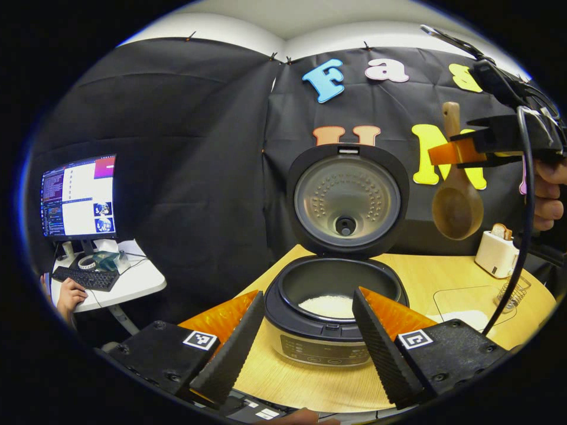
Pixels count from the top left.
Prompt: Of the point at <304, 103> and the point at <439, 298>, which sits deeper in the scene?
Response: point at <304, 103>

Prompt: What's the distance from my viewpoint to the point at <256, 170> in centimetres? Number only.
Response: 96.4

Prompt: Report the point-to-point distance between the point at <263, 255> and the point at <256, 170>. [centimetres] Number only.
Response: 52.5

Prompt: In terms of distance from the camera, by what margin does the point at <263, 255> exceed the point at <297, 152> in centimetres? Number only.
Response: 15.2

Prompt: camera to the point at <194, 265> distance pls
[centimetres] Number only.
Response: 81.6

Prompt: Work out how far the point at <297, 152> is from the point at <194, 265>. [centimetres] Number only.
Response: 80.9

